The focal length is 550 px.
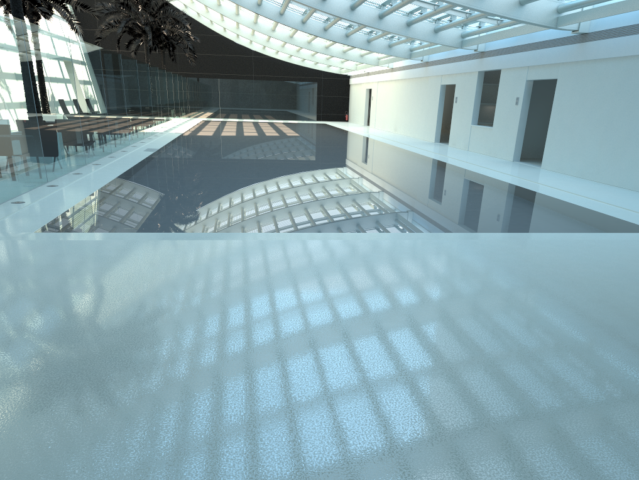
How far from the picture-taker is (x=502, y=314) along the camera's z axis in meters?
4.51

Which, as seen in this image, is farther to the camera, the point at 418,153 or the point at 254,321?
the point at 418,153

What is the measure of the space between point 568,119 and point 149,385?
14236 mm

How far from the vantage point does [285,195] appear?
10.3 metres

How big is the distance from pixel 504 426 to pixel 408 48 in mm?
24721

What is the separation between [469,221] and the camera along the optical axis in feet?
27.9

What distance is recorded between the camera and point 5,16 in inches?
368

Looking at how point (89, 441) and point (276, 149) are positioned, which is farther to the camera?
point (276, 149)

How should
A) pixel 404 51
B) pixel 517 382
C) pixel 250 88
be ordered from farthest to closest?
pixel 250 88, pixel 404 51, pixel 517 382

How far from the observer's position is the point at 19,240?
256 inches

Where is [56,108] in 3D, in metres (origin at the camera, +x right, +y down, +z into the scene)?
(-5.19, -2.54, 11.49)

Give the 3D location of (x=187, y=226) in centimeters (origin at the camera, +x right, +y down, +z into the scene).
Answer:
(-178, -17, 756)

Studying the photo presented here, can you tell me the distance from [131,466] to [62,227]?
5603 mm

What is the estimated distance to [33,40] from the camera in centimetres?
1050

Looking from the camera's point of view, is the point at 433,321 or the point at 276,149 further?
the point at 276,149

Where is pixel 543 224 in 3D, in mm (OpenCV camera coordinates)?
(3388, -222, 8487)

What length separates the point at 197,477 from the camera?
2.34 m

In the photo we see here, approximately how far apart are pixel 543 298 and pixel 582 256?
189cm

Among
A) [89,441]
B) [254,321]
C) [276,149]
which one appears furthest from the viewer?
[276,149]

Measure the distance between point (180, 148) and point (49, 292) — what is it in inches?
573

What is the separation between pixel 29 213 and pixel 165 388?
5.93 m

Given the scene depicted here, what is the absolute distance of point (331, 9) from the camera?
1909 centimetres

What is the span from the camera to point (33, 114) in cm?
1016
